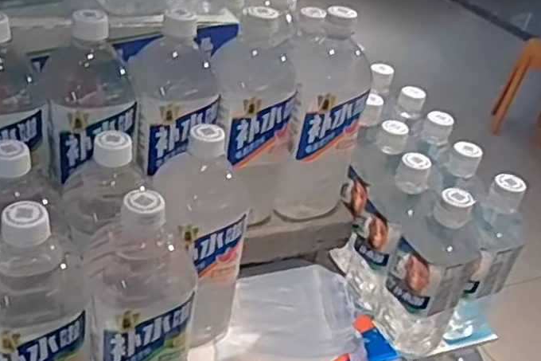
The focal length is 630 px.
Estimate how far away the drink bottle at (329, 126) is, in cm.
67.2
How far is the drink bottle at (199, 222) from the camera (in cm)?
58.4
